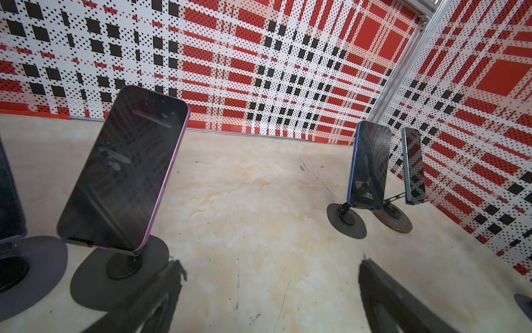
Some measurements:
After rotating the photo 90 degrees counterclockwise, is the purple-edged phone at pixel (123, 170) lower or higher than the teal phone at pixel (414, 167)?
lower
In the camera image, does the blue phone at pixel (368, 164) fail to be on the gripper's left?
yes
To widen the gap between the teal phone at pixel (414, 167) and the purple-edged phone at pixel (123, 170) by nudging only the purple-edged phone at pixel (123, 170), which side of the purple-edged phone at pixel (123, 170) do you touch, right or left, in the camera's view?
right
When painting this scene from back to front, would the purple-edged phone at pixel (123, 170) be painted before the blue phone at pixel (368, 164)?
no
